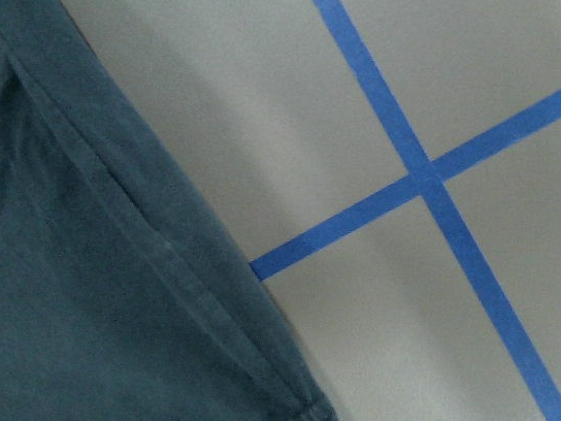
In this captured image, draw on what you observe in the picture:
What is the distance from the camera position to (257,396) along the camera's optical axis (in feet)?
0.66

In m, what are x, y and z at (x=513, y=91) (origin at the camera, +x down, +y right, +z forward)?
(-0.048, 0.094, 0.189)

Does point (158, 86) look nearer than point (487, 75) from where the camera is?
No

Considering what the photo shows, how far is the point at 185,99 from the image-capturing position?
0.716 ft

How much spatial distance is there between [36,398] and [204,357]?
0.288ft

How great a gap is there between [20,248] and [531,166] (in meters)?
0.23

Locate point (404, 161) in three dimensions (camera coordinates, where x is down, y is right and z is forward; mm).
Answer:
(-21, 52, 199)

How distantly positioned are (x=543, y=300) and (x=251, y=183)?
13.1 cm

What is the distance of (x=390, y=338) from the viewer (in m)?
0.20

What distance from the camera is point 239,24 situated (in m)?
0.21

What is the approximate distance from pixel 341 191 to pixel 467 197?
0.05 meters

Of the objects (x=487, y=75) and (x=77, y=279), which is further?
(x=77, y=279)

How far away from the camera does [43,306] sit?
22.4 cm

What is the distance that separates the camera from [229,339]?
0.670 ft

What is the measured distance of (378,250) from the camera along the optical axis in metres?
0.20

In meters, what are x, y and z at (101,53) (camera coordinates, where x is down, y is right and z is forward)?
(-0.074, -0.084, 0.226)

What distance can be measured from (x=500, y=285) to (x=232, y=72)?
0.479 feet

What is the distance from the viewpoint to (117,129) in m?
0.21

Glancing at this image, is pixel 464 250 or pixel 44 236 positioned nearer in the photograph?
pixel 464 250

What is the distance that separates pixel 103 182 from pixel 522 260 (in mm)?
180

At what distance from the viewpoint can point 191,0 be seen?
0.22 meters
